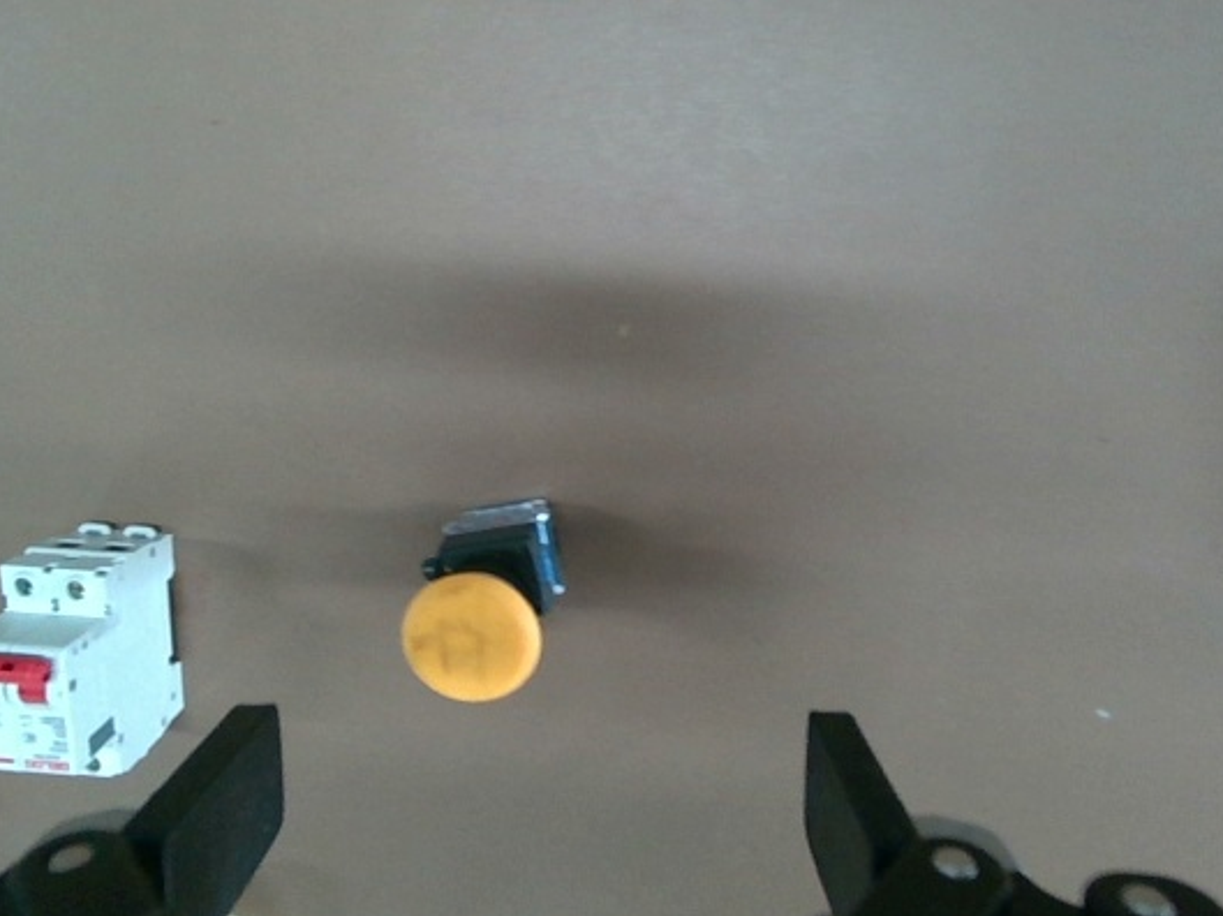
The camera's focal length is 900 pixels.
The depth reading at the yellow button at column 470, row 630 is 0.249 metres.
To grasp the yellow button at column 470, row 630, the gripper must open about 0.038 metres.
